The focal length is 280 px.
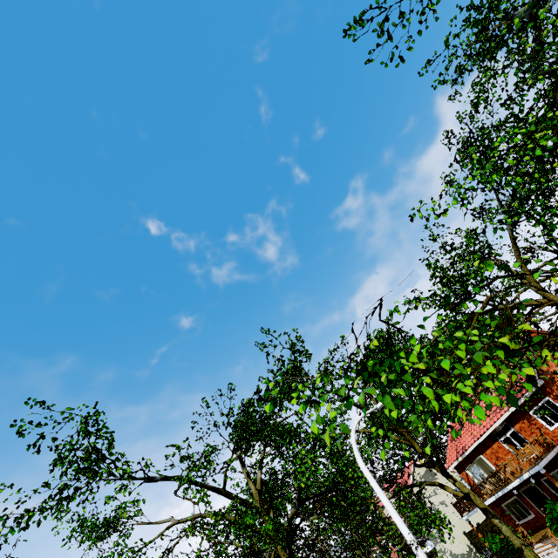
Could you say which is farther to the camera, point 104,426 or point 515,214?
point 104,426

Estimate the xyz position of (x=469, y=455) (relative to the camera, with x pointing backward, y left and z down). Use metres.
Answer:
(-24.59, -16.79, 15.56)

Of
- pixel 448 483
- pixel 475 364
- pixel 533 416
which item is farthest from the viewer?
pixel 448 483

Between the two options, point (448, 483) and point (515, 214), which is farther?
point (448, 483)

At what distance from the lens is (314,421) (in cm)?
281

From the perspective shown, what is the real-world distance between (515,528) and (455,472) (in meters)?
14.4

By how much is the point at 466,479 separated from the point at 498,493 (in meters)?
6.17

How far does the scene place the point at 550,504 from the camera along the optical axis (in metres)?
16.7

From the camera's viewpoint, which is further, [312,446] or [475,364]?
[312,446]

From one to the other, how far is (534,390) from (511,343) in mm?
22573

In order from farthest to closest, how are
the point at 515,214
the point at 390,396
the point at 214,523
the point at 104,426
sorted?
1. the point at 104,426
2. the point at 214,523
3. the point at 515,214
4. the point at 390,396

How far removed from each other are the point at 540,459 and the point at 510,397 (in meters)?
25.7

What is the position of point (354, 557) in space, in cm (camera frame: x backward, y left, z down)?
(-847, -229, 846)

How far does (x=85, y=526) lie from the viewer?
1196cm

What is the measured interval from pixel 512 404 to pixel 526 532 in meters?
28.9

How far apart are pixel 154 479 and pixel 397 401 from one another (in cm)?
1172

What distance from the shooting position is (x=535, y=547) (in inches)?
753

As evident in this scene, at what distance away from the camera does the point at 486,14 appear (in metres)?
9.29

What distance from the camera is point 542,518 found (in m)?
20.4

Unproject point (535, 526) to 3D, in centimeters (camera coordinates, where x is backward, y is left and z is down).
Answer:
(-2092, -1925, 1854)

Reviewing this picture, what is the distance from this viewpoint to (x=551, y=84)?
5.67 m

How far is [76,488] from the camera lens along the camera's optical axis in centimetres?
959

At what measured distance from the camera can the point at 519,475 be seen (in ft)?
64.3
